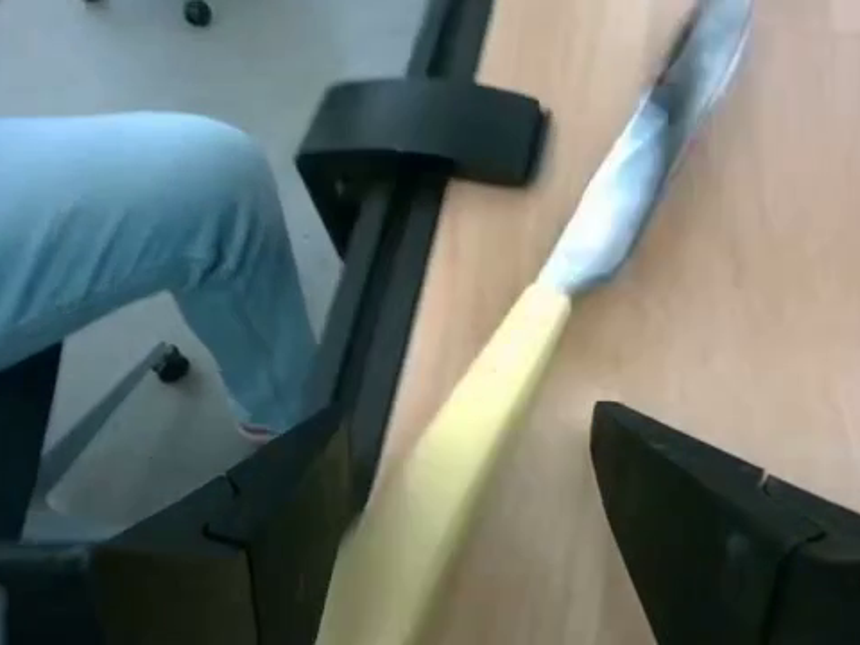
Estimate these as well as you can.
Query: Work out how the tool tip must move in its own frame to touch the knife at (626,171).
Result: 33 millimeters right, then 44 millimeters up, then 26 millimeters forward
